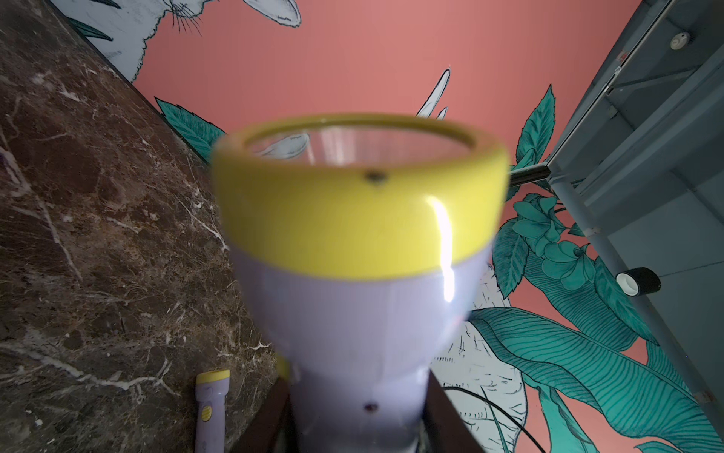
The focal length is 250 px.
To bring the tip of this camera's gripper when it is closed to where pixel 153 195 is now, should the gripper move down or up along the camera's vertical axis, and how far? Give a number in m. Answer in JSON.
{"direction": "up", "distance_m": 0.085}

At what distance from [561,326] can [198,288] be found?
2.860ft

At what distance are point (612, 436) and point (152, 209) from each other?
3.338ft

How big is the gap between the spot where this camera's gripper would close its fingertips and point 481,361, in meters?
0.737

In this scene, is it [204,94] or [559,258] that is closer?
[204,94]

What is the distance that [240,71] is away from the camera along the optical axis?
1.456ft

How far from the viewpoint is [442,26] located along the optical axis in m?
0.460

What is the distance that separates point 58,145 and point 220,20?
0.257 metres

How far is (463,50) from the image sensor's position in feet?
1.655

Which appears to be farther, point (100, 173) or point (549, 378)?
point (549, 378)

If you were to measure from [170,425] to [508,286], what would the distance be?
0.811 metres

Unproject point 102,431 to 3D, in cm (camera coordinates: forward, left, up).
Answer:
(25.7, 25.6, -20.1)

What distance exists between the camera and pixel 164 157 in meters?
0.424

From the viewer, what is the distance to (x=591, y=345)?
2.129 ft

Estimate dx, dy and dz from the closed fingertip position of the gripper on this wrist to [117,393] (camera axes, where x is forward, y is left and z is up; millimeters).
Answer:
(182, 261, -128)

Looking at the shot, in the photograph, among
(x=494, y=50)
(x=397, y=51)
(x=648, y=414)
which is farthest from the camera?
(x=648, y=414)

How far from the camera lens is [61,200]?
0.266m

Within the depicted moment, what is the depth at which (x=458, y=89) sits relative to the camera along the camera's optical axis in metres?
0.578

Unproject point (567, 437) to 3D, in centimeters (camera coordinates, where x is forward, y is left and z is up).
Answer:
(58.4, -48.8, -46.9)

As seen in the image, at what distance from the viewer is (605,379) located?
61.6 centimetres

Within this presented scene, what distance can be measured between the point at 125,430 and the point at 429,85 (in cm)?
69.8

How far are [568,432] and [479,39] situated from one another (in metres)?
0.833

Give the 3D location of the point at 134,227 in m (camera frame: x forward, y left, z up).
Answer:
(0.342, 0.298, -0.010)

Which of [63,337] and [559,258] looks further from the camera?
[559,258]

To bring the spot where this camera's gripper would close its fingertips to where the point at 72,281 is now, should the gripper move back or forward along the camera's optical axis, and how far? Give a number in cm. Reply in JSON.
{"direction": "forward", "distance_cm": 16.4}

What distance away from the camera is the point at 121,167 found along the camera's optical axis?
0.343 meters

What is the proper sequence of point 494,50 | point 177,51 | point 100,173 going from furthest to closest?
1. point 494,50
2. point 177,51
3. point 100,173
